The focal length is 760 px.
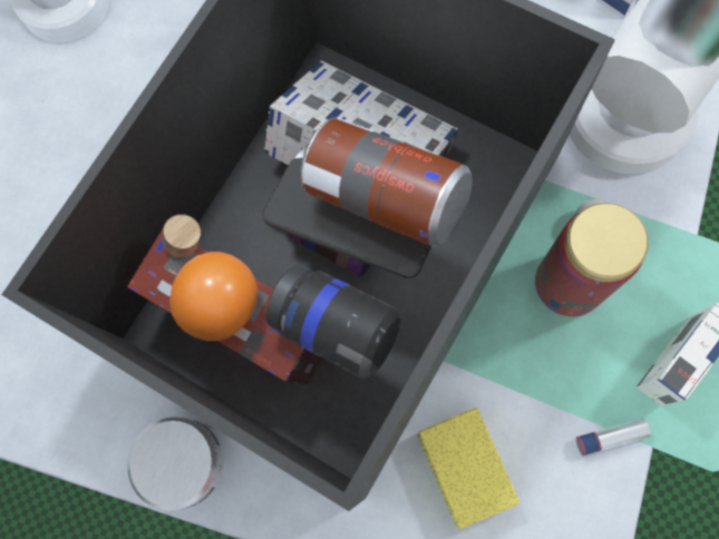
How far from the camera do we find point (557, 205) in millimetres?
779

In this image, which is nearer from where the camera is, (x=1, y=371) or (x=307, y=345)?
(x=307, y=345)

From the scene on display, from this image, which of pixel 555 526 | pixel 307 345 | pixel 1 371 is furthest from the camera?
pixel 1 371

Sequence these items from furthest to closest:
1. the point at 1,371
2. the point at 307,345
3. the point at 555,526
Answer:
the point at 1,371 > the point at 555,526 > the point at 307,345

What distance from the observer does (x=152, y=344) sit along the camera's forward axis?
765 mm

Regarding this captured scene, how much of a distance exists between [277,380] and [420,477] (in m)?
0.17

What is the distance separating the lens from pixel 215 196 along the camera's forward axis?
80.1cm

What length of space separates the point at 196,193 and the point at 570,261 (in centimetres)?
36.6

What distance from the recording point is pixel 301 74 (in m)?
0.83

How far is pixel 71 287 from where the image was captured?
62.8 centimetres

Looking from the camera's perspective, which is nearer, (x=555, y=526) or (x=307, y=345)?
(x=307, y=345)

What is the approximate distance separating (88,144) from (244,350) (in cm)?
34.0

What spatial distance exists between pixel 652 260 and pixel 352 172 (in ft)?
1.17

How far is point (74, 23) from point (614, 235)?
2.020ft

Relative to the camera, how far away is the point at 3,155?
0.83 metres

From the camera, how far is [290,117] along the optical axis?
0.71 m

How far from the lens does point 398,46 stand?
750mm

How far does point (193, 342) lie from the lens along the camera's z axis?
76.3 cm

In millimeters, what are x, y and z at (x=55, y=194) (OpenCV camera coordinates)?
(-329, -81, 816)

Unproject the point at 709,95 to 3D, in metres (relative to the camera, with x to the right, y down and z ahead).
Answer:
(0.366, -0.182, 0.800)

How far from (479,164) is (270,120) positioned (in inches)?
8.78

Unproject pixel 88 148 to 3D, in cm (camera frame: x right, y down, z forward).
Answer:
(-29.6, -13.2, 82.8)

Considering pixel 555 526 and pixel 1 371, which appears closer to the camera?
pixel 555 526
